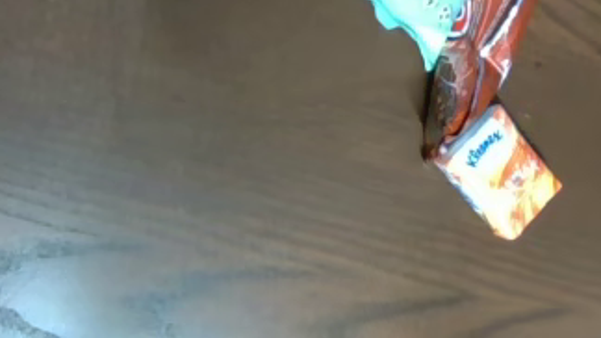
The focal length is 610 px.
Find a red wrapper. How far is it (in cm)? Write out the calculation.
Pixel: (498, 10)
Edge pixels: (459, 18), (517, 43)
Size in the image = sqrt((517 - 459)**2 + (43 - 18)**2) = 63 px
Real size ~ 3.9 cm
Distance from the camera = focal length * real size / size in the image = 610 * 3.9 / 63 = 37.8 cm
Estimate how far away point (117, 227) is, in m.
0.333
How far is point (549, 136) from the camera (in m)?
0.423
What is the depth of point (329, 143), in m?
0.368
